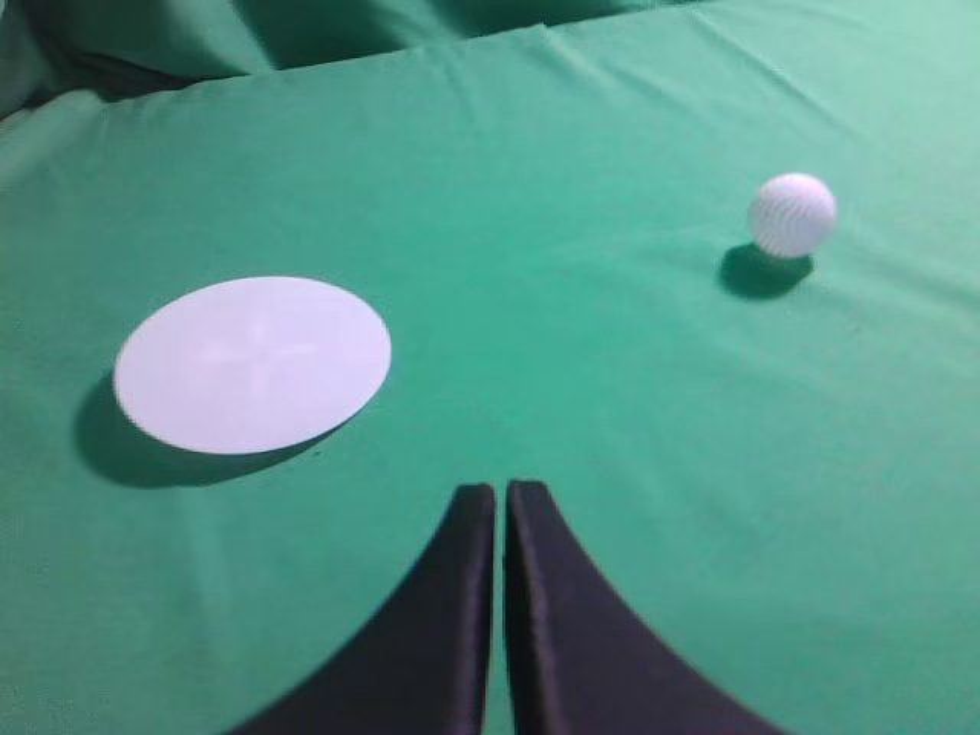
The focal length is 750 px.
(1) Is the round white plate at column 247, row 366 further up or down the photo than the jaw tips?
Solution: In the photo, the round white plate at column 247, row 366 appears further up.
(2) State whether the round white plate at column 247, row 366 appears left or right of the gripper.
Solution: That's left.
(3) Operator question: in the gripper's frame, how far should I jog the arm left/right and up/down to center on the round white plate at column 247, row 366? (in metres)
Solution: It's 0.112 metres left and 0.059 metres down.
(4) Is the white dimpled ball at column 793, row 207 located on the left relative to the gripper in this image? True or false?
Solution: false
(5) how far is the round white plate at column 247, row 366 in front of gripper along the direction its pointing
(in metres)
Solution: 0.209 metres forward.
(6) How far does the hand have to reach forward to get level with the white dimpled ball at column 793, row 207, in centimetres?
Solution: Close to 25.1 centimetres.
